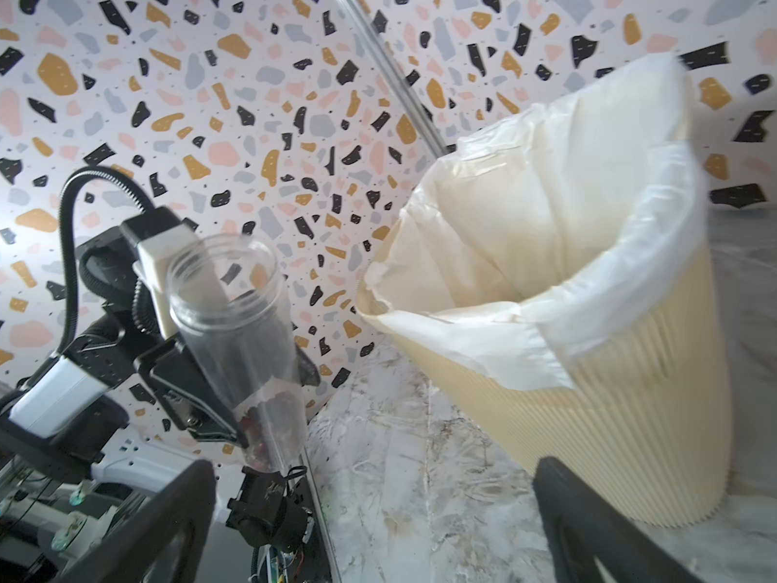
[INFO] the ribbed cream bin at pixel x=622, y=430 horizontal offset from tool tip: right by 161 mm
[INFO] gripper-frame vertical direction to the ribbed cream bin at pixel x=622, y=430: down
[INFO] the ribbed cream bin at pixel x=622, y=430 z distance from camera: 214 mm
